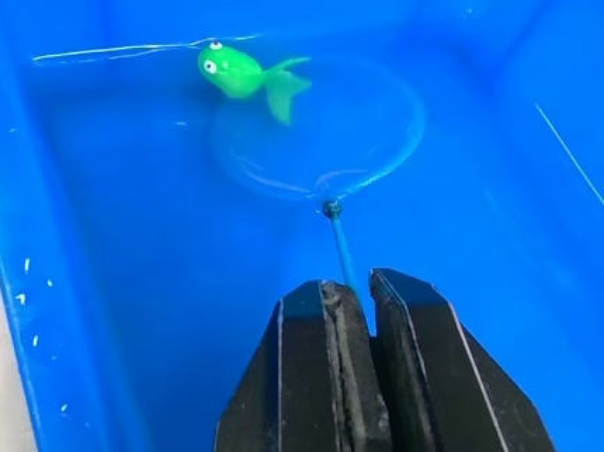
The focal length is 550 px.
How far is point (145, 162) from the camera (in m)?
0.176
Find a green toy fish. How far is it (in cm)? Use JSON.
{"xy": [225, 66], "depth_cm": 18.2}
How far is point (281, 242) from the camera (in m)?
0.170
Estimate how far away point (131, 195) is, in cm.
17.0
